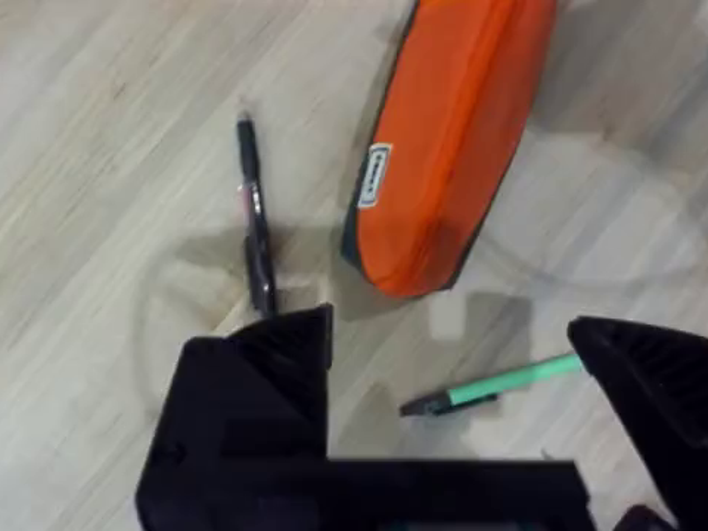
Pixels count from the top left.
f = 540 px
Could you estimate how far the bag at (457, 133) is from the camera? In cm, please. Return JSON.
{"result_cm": 25.6}

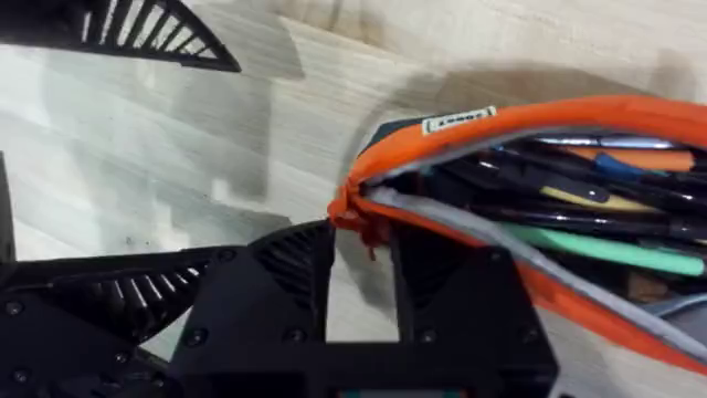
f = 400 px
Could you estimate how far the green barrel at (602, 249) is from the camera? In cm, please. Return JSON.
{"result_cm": 20.6}

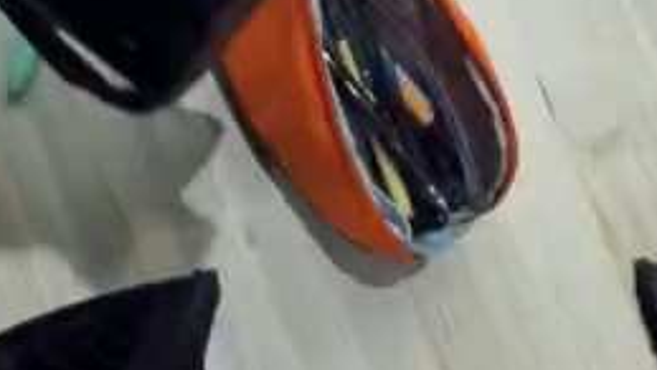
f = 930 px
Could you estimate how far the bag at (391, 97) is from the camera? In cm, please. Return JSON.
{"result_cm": 52.7}

